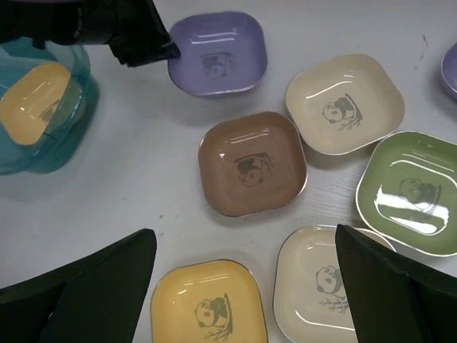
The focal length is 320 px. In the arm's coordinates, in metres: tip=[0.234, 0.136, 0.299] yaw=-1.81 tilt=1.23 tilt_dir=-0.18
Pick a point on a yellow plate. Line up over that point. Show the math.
Yellow plate: pixel (209, 332)
Spot straight below the gripper: (293, 280)
Offset right in the image: about -0.109 m
Offset up in the image: about -0.060 m
Image right, in the arm's axes = (cos(yaw), sin(yaw)) = (cos(-1.81), sin(-1.81)) = (-0.237, -0.972)
Image up, in the arm's axes = (-sin(yaw), cos(yaw)) = (0.972, -0.237)
Move = offset right * image right + offset up * image up = -0.109 * (-0.237, -0.972) + (-0.060) * (0.972, -0.237) = (-0.032, 0.120) m
Target = tip + move = (0.234, 0.136) + (-0.032, 0.120) = (0.202, 0.256) m
Length of the move = sqrt((-0.032)^2 + 0.120^2) = 0.124 m
Lined up to begin with (within 0.02 m)? 0.124 >= 0.02, so no
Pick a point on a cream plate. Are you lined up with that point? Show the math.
Cream plate: pixel (312, 312)
Spot straight below the gripper: (293, 280)
Offset right in the image: about 0.021 m
Offset up in the image: about -0.038 m
Image right, in the arm's axes = (cos(yaw), sin(yaw)) = (cos(-1.81), sin(-1.81)) = (-0.237, -0.972)
Image up, in the arm's axes = (-sin(yaw), cos(yaw)) = (0.972, -0.237)
Move = offset right * image right + offset up * image up = 0.021 * (-0.237, -0.972) + (-0.038) * (0.972, -0.237) = (-0.042, -0.011) m
Target = tip + move = (0.234, 0.136) + (-0.042, -0.011) = (0.192, 0.125) m
Length of the move = sqrt((-0.042)^2 + (-0.011)^2) = 0.043 m
Lined up (within 0.02 m)? 0.043 >= 0.02, so no
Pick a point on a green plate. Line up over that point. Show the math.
Green plate: pixel (425, 192)
Spot straight below the gripper: (293, 280)
Offset right in the image: about 0.176 m
Offset up in the image: about 0.104 m
Image right, in the arm's axes = (cos(yaw), sin(yaw)) = (cos(-1.81), sin(-1.81)) = (-0.237, -0.972)
Image up, in the arm's axes = (-sin(yaw), cos(yaw)) = (0.972, -0.237)
Move = offset right * image right + offset up * image up = 0.176 * (-0.237, -0.972) + 0.104 * (0.972, -0.237) = (0.059, -0.196) m
Target = tip + move = (0.234, 0.136) + (0.059, -0.196) = (0.293, -0.060) m
Length of the move = sqrt(0.059^2 + (-0.196)^2) = 0.205 m
Lined up to begin with (within 0.02 m)? 0.205 >= 0.02, so no
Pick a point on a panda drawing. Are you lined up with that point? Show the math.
Panda drawing: pixel (212, 313)
Spot straight below the gripper: (293, 280)
Offset right in the image: about -0.105 m
Offset up in the image: about -0.038 m
Image right, in the arm's axes = (cos(yaw), sin(yaw)) = (cos(-1.81), sin(-1.81)) = (-0.237, -0.972)
Image up, in the arm's axes = (-sin(yaw), cos(yaw)) = (0.972, -0.237)
Move = offset right * image right + offset up * image up = -0.105 * (-0.237, -0.972) + (-0.038) * (0.972, -0.237) = (-0.012, 0.111) m
Target = tip + move = (0.234, 0.136) + (-0.012, 0.111) = (0.222, 0.247) m
Length of the move = sqrt((-0.012)^2 + 0.111^2) = 0.112 m
Lined up (within 0.02 m)? 0.112 >= 0.02, so no
